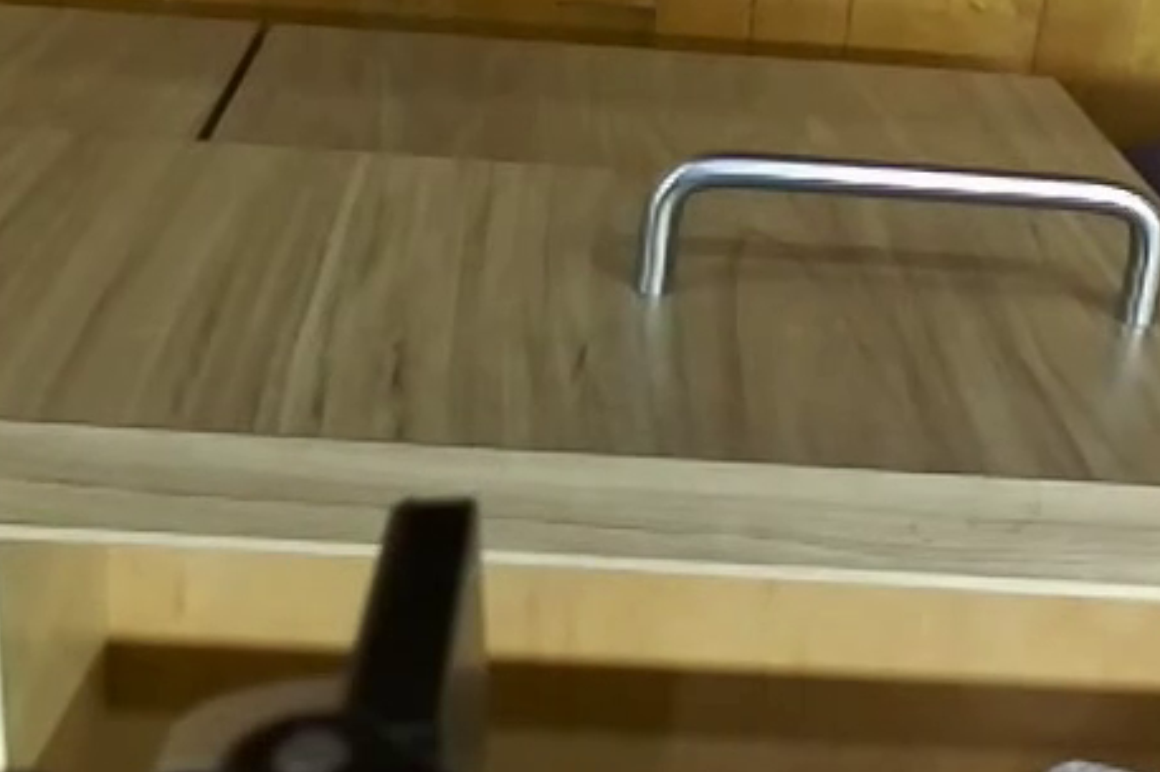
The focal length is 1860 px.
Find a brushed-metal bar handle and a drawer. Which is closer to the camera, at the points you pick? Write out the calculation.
Brushed-metal bar handle: at (723, 170), depth: about 39.7 cm
Drawer: at (350, 89), depth: about 90.7 cm
Comparison: 39.7 < 90.7
Closer: brushed-metal bar handle
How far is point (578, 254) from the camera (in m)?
0.405
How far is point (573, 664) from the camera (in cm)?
44.6
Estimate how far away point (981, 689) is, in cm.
45.5
